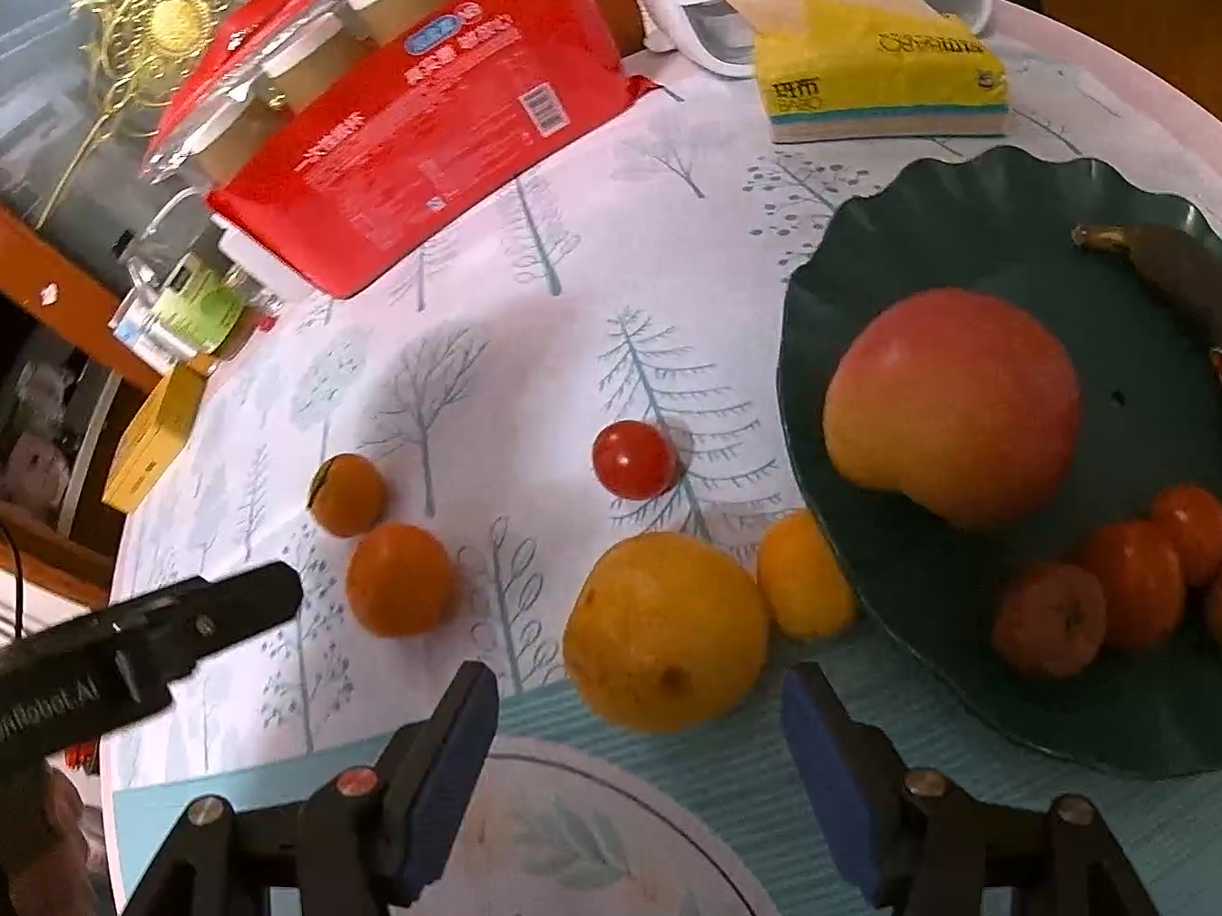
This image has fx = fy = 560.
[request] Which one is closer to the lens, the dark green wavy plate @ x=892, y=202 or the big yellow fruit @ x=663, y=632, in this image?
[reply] the big yellow fruit
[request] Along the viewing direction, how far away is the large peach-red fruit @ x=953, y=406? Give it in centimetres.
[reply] 10.1 centimetres
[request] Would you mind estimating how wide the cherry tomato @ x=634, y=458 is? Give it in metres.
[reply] 0.028 metres
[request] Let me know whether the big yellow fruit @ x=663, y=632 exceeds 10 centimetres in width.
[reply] no
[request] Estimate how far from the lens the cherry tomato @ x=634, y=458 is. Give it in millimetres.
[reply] 178 millimetres
